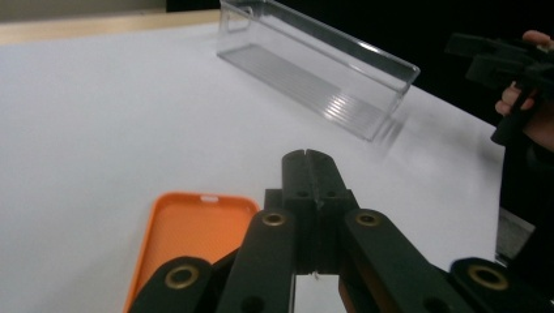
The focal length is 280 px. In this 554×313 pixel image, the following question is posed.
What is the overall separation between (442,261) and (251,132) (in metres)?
0.206

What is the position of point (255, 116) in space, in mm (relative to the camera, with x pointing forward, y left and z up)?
(315, 23, 44)

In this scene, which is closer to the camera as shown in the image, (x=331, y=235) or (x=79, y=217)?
(x=331, y=235)

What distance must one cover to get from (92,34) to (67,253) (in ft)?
1.172

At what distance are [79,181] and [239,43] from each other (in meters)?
0.270

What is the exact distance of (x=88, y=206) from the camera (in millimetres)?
187

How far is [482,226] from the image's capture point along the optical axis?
278 millimetres

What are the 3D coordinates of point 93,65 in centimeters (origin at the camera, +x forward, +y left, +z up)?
(30.9, 20.1, 9.9)

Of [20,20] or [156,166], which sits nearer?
[156,166]

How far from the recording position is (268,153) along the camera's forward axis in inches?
10.80

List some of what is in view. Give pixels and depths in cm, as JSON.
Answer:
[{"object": "case", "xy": [190, 238], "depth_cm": 18.7}]

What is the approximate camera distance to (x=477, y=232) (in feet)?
0.883

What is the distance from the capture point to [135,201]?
19.9cm

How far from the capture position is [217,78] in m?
0.356

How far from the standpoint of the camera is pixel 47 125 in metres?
0.229

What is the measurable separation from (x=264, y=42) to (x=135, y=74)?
16.0cm

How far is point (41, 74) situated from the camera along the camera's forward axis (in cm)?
27.4

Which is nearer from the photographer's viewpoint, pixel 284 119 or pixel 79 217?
pixel 79 217
